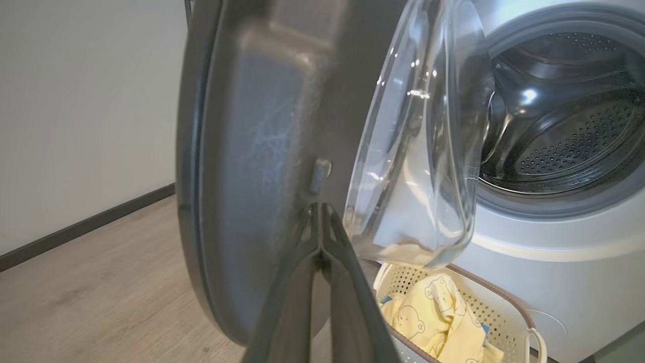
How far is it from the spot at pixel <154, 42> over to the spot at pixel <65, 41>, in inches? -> 8.4
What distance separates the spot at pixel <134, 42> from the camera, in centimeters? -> 69.7
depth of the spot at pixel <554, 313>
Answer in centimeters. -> 46.7
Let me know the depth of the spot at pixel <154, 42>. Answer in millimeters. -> 739
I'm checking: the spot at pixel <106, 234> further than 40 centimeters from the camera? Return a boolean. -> true
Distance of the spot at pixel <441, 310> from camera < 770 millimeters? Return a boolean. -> true
